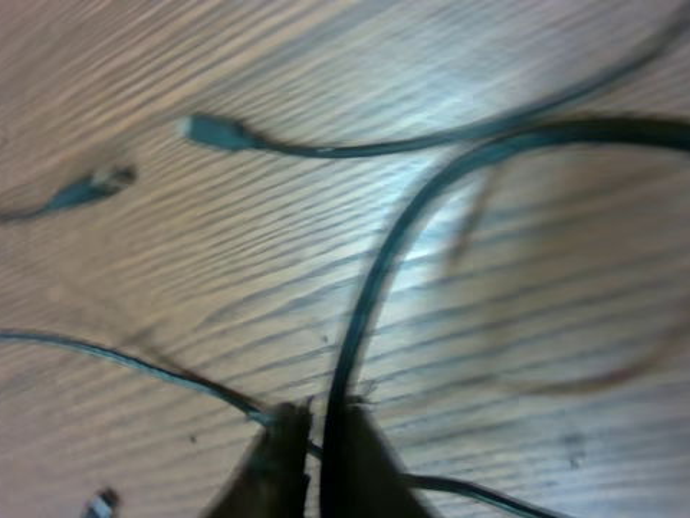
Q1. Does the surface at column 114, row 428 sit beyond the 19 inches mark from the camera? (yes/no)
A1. no

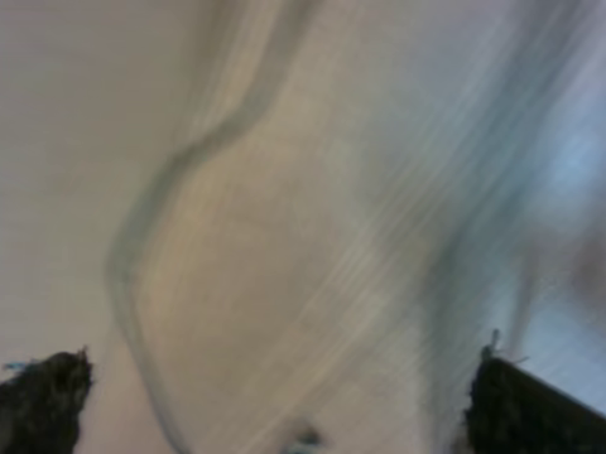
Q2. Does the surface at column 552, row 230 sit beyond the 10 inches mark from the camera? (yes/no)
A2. no

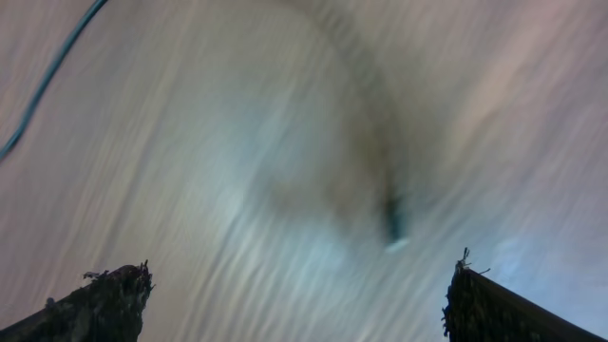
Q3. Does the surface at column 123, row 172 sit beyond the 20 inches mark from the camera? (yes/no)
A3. no

